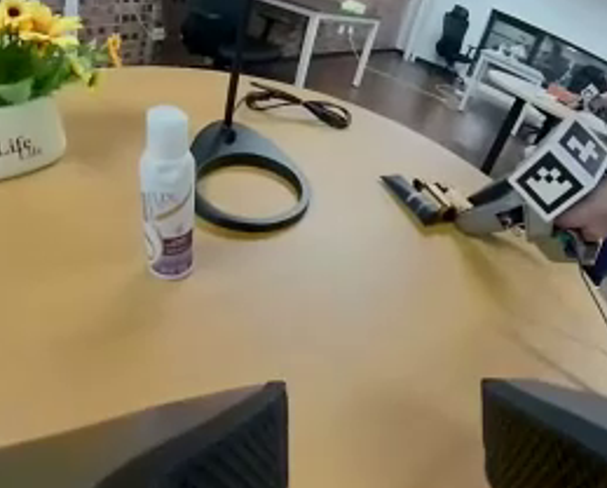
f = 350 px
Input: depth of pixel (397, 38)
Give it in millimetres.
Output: Somewhere near 5323 millimetres.
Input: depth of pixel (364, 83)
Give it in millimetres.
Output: Somewhere near 3612 millimetres.
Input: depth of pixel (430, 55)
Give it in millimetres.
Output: Somewhere near 5103 millimetres.
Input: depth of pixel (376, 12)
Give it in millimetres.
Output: Somewhere near 4338 millimetres.
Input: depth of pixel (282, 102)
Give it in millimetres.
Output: Somewhere near 647 millimetres.
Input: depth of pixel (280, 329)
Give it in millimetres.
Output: Somewhere near 292 millimetres.
